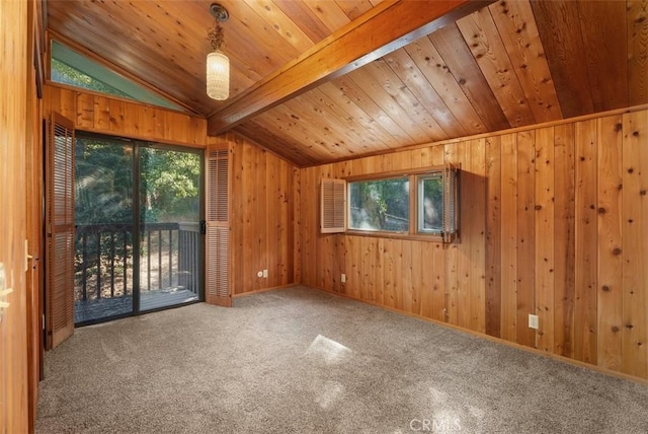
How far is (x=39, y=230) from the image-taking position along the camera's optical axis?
8.15 ft

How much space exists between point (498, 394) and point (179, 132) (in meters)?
4.43

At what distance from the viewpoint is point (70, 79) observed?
132 inches

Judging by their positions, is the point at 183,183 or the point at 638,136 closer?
the point at 638,136

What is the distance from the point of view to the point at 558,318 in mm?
2674

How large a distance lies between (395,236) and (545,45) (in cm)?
243

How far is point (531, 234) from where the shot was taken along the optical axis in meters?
2.83

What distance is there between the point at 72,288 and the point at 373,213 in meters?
3.62

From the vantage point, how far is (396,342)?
2.98 meters

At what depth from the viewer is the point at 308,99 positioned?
334 centimetres

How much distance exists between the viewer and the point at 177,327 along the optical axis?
11.1ft

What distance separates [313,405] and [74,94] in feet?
13.0

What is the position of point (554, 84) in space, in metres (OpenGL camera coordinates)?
(1.77, 1.01, -2.32)

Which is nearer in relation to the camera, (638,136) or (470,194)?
(638,136)

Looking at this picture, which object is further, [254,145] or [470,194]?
[254,145]

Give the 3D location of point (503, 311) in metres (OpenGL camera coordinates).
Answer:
(1.78, -0.94, -2.99)

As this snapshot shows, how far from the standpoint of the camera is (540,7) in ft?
5.96

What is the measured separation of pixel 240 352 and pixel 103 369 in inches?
42.3

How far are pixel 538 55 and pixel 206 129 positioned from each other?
3859 millimetres

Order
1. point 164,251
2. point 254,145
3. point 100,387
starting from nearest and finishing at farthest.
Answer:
point 100,387 < point 164,251 < point 254,145

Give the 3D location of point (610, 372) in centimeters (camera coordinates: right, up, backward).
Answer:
(228, -124, -241)

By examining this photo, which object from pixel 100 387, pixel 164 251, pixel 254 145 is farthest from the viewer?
pixel 254 145

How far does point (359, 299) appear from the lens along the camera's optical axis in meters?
4.36
